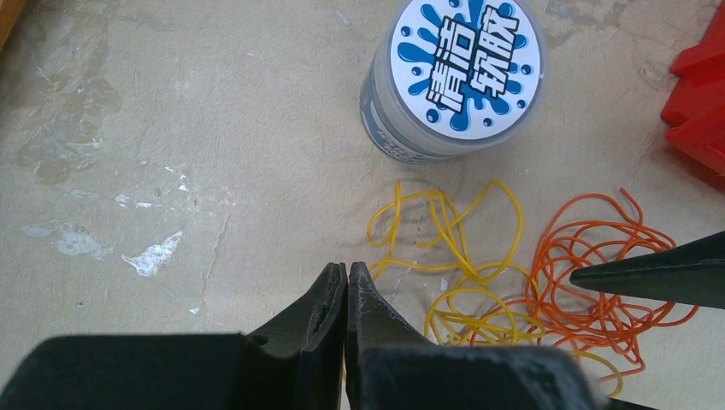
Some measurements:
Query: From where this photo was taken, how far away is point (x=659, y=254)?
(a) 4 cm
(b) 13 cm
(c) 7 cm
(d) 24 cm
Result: b
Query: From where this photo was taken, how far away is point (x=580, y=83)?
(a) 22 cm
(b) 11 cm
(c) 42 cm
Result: a
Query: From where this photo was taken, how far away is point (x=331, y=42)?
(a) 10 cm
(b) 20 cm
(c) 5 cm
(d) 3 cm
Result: b
